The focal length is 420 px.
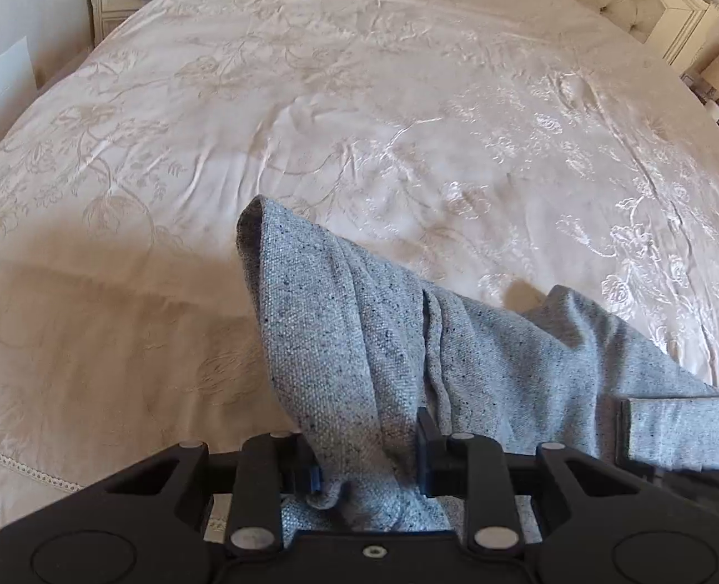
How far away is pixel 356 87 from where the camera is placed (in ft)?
1.515

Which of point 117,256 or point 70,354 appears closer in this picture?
point 70,354

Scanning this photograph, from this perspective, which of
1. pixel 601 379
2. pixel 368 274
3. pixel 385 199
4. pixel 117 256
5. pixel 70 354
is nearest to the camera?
pixel 368 274

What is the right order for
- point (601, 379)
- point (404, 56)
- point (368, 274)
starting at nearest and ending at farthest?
point (368, 274) < point (601, 379) < point (404, 56)

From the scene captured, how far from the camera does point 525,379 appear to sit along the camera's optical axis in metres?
0.274

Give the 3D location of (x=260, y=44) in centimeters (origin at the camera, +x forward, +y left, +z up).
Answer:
(48.9, 13.9, 34.5)

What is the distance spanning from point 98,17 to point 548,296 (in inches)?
66.26

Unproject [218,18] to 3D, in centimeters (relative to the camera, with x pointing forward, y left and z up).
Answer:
(52.0, 22.4, 43.3)

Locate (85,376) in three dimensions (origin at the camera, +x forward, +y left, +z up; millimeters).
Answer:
(220, 178, -51)

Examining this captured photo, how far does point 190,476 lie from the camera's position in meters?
0.077

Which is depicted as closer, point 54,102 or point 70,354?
point 70,354

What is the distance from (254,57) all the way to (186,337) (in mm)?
398

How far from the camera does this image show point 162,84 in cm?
40.5

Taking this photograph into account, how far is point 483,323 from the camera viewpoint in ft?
0.929

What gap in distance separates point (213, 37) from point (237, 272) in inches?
16.53

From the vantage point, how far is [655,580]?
0.038 metres

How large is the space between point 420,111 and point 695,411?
454mm

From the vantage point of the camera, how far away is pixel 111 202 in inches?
11.57

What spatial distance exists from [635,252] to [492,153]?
0.708 ft

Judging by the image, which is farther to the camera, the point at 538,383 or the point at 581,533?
the point at 538,383

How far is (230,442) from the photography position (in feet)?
0.730

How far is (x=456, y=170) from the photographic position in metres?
0.412

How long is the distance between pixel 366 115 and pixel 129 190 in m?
0.259
